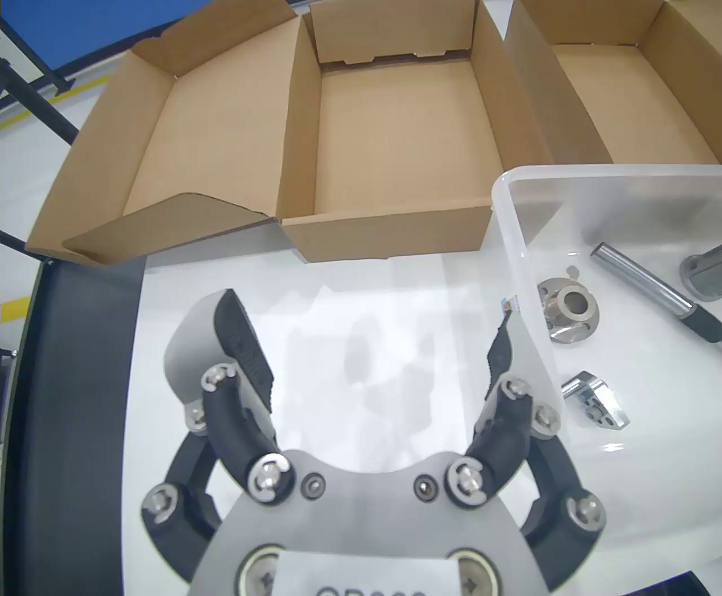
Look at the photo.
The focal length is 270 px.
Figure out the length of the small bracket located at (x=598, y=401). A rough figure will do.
0.05 m end to end.
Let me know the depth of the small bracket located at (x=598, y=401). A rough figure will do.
Depth: 0.18 m.
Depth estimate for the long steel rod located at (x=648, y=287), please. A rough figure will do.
I'd say 0.21 m.
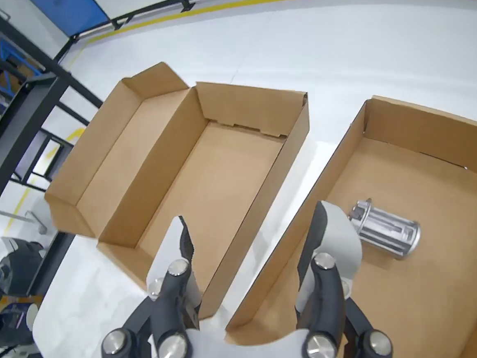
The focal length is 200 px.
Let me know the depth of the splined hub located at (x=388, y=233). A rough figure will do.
Depth: 0.21 m.
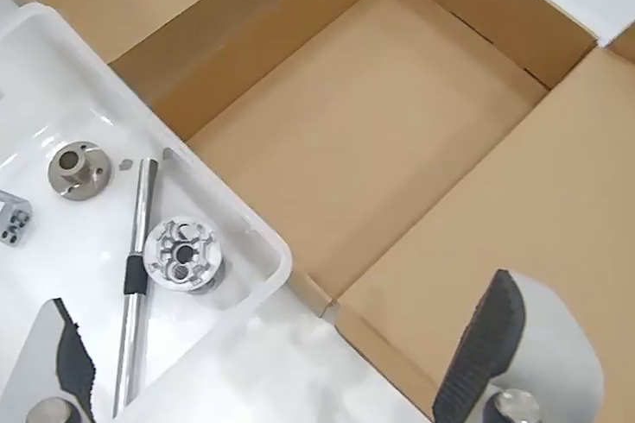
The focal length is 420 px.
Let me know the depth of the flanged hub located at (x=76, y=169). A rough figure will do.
Depth: 0.35 m.
